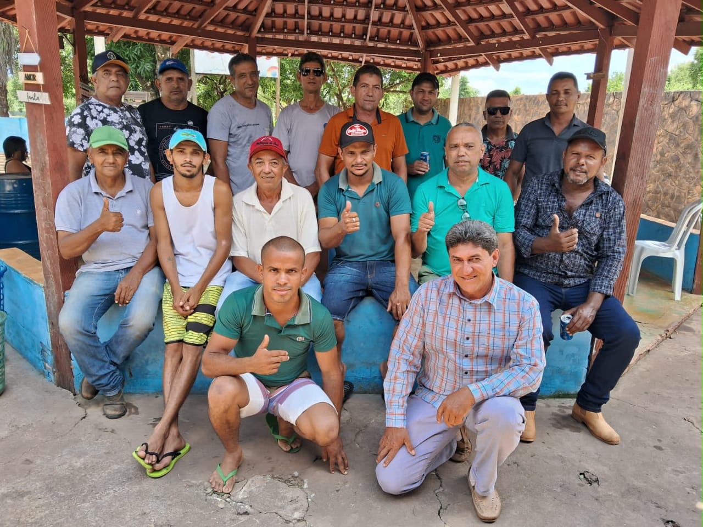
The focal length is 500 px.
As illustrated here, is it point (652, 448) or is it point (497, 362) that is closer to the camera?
point (497, 362)

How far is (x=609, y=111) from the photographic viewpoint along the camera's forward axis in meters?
12.0

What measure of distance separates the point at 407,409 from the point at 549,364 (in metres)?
1.47

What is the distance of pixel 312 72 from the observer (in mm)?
4309

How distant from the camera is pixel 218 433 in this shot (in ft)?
8.27

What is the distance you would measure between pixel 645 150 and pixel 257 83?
3.15 metres

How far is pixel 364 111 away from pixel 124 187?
6.24 feet

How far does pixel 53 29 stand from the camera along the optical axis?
304 centimetres

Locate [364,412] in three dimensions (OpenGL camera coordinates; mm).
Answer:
(90, -998, -3338)

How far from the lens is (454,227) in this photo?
244cm

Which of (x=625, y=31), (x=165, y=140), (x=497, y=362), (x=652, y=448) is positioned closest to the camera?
(x=497, y=362)

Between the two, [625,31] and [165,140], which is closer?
[165,140]

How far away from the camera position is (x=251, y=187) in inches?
133

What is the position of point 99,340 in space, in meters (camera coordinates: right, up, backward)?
(-1.63, -0.50, -3.23)

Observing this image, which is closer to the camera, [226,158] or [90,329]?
[90,329]

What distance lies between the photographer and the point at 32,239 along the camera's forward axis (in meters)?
5.71

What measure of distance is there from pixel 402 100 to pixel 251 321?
68.6 ft

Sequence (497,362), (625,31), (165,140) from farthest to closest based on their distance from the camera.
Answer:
(625,31) → (165,140) → (497,362)

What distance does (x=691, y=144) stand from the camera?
9734 millimetres

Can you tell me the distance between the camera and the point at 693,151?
9703mm

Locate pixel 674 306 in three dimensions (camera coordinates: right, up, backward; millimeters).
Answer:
(3618, -483, -5582)

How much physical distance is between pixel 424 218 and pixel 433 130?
5.71 feet

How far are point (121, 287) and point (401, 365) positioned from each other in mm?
1856
